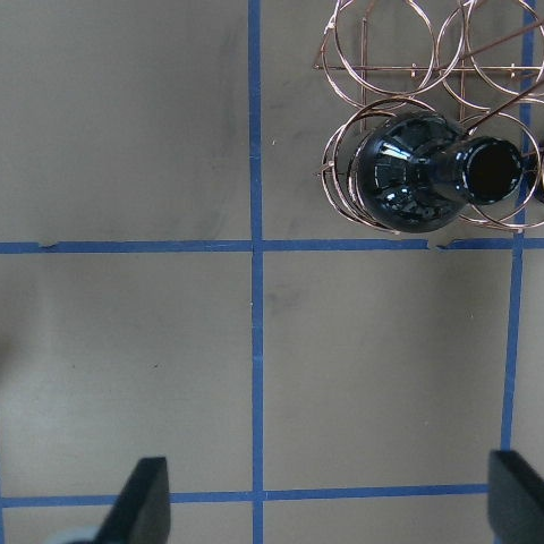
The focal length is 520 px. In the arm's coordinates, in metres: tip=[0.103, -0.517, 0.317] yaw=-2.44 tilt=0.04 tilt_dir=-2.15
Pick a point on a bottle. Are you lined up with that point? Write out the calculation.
Bottle: at (417, 169)
Going straight down, the gripper lands at: (286, 308)
Gap right in the picture ≈ 0.063 m
Gap up in the picture ≈ 0.103 m
Picture right, in the arm's axes = (cos(yaw), sin(yaw)) = (cos(-2.44), sin(-2.44)) = (-0.764, -0.645)
Picture up, in the arm's axes = (-sin(yaw), cos(yaw)) = (0.645, -0.764)
Move = gap right × picture right + gap up × picture up = 0.063 × (-0.764, -0.645) + 0.103 × (0.645, -0.764) = (0.018, -0.119) m
New position = tip + move = (0.103, -0.517) + (0.018, -0.119) = (0.121, -0.636) m
Length of the move = √(0.018² + (-0.119)²) = 0.120 m
Lined up (within 0.02 m)? 0.120 ≥ 0.02, so no
